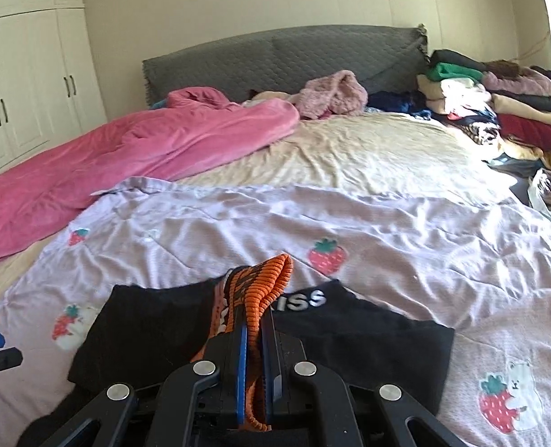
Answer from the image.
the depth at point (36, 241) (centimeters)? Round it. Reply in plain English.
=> Seen from the camera, point (36, 241) lies at a depth of 61 cm.
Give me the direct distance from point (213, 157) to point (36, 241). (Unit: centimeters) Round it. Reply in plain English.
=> Measured in 3D, the distance from point (213, 157) to point (36, 241) is 64 cm.
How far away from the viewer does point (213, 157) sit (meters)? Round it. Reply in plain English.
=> The distance from the camera to point (213, 157) is 0.86 m.
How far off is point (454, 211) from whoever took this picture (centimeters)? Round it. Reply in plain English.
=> The camera is separated from point (454, 211) by 45 cm.
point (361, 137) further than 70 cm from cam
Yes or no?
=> Yes
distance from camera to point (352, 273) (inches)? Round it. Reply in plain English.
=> In camera coordinates, point (352, 273) has a depth of 14 in.
